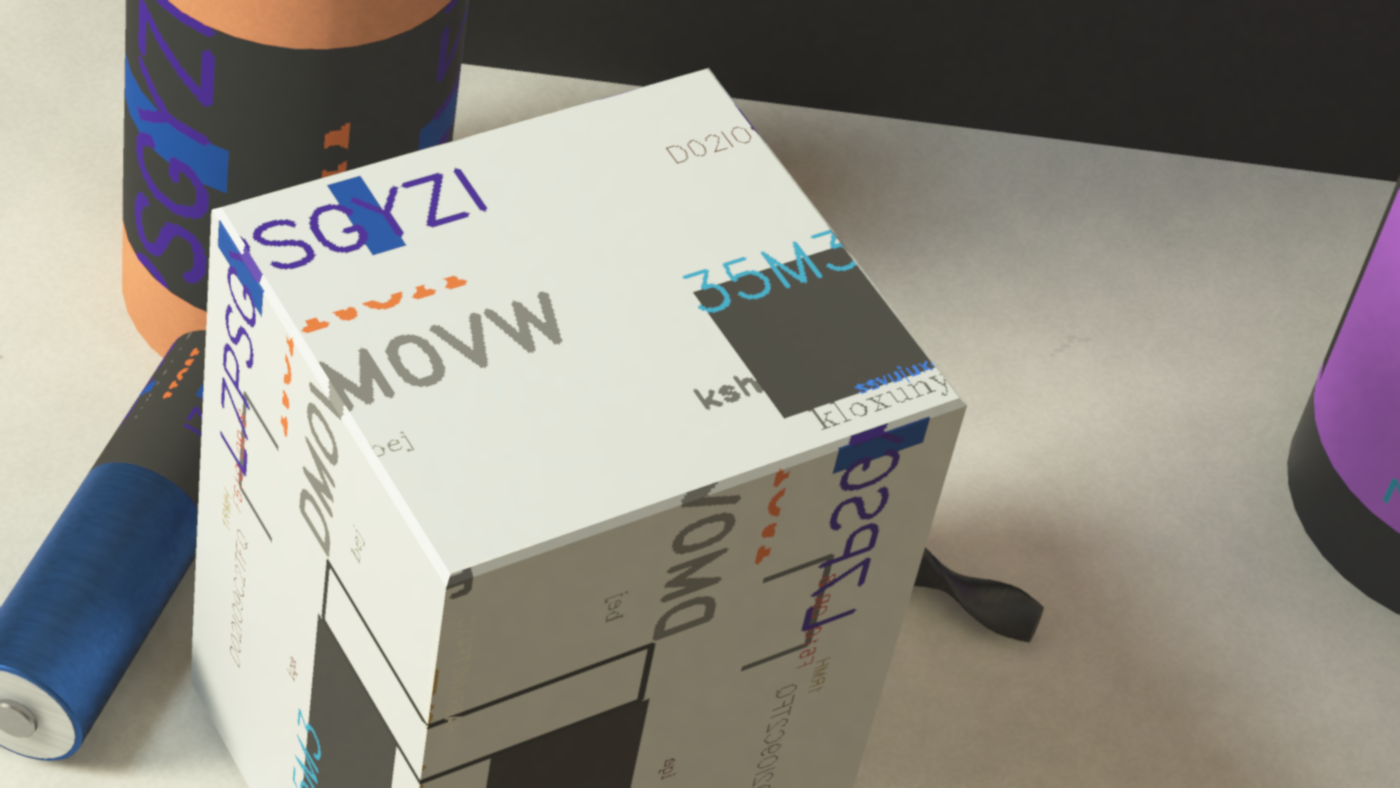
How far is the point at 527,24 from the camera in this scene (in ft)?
1.736

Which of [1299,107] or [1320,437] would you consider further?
[1299,107]

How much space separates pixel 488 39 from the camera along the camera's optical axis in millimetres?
532

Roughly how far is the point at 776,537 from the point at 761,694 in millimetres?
32

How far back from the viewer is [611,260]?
0.383 meters

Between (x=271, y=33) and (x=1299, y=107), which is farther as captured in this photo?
(x=1299, y=107)

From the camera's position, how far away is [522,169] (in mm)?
391

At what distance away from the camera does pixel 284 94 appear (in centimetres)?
43.8

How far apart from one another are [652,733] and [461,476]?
52 millimetres

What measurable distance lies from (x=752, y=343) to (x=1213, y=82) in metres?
0.179

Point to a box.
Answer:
(557,465)

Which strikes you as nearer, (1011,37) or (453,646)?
(453,646)

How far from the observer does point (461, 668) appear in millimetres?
362

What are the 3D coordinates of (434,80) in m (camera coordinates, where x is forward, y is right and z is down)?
(0.451, -0.036, -0.042)

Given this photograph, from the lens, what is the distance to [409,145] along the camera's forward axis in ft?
1.495

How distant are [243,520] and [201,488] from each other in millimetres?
14

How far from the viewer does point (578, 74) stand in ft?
1.760

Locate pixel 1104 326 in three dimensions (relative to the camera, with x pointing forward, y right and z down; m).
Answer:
(0.516, 0.062, -0.010)
